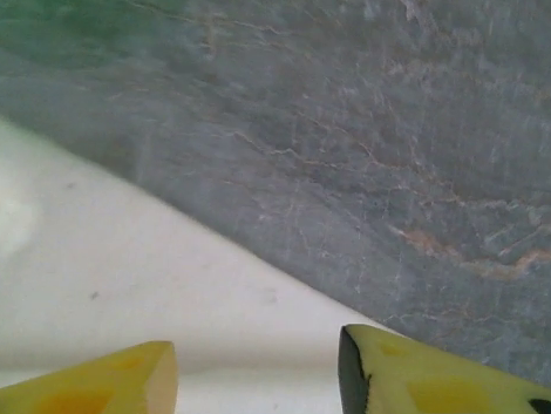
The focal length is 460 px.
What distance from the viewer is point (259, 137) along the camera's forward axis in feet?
0.712

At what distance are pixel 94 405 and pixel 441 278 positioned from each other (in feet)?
0.740

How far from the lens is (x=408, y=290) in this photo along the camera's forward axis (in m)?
0.256

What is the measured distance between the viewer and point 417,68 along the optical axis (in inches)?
9.67

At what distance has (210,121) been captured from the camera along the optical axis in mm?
208

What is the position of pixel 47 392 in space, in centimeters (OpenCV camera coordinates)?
(-3.5, 2.8, 7.0)

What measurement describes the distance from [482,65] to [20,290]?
0.855ft

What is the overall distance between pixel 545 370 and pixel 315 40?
246mm

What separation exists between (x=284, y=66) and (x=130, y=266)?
0.384 feet

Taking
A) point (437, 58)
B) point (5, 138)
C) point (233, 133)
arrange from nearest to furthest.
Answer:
point (5, 138), point (233, 133), point (437, 58)

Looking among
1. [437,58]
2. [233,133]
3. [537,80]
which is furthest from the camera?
[537,80]

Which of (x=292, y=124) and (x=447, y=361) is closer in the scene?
(x=447, y=361)

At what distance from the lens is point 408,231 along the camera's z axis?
25.2 centimetres

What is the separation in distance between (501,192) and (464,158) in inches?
1.31

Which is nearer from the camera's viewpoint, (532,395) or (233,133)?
(532,395)

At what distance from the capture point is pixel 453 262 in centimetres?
26.5

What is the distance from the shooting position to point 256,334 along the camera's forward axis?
0.225 m

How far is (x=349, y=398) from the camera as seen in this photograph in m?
0.089

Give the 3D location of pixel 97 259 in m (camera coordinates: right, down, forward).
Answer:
(-0.076, 0.023, 0.196)

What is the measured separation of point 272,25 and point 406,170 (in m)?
0.103

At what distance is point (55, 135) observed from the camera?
18.5 centimetres

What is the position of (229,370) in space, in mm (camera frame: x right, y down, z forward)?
(-22, 77, 222)
